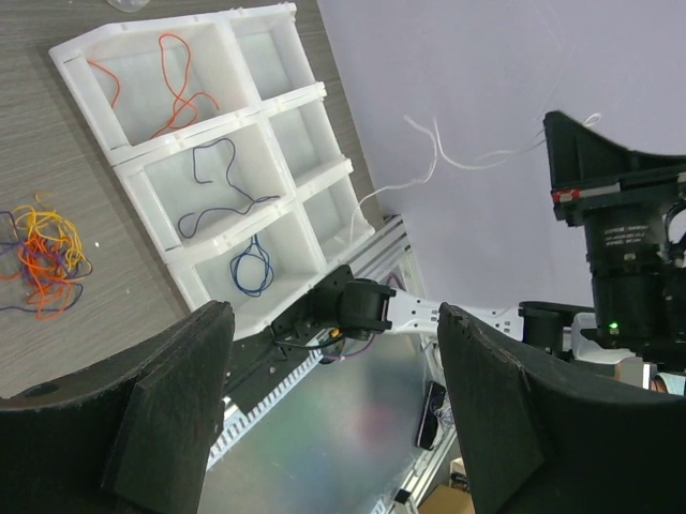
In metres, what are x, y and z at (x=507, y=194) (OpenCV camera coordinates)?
(0.293, -0.117, 0.754)

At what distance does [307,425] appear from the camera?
0.683 meters

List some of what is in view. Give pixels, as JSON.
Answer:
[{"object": "orange-red cable", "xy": [173, 87]}, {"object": "white cable", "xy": [462, 164]}]

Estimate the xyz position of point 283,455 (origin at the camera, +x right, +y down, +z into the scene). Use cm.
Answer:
(-9.3, 30.1, 64.2)

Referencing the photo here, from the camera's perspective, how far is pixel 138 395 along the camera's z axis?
0.079 metres

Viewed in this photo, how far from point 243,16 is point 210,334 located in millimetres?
523

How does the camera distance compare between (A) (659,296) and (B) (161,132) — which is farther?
(B) (161,132)

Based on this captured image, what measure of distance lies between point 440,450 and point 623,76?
83.7 centimetres

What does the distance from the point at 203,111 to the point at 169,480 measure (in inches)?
21.47

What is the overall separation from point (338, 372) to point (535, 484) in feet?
2.255

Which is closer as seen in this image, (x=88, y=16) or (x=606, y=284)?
(x=606, y=284)

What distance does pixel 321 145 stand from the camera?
70.3 centimetres

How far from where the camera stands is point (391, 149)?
848 mm

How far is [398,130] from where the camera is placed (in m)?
0.820

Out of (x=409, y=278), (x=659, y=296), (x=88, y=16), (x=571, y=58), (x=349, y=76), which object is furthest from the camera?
(x=409, y=278)

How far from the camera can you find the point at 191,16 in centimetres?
46.7

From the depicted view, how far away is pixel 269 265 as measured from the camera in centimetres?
63.1

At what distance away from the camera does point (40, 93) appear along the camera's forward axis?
1.386ft
